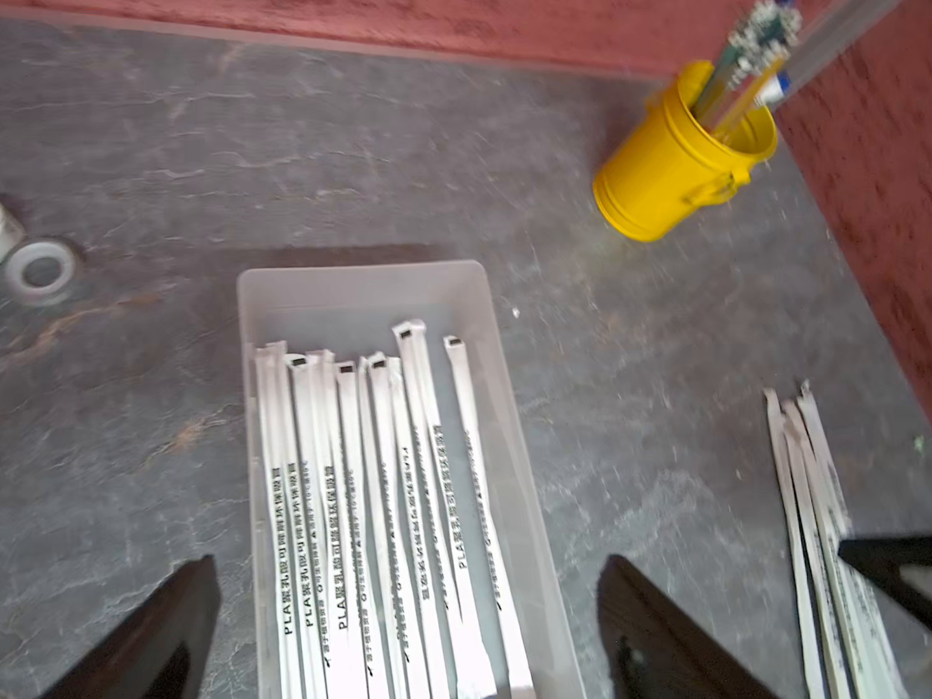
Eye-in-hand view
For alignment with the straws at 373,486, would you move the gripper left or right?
Left.

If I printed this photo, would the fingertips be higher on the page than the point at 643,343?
No.

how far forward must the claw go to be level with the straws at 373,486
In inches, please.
About 6.2 inches.

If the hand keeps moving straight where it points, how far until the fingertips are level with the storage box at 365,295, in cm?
About 24.8 centimeters.

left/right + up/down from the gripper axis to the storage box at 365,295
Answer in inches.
Left 1.1 inches, then down 1.4 inches.

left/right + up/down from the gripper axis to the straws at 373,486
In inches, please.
Left 0.8 inches, then down 5.2 inches.

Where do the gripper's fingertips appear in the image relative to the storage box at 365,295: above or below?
Below.

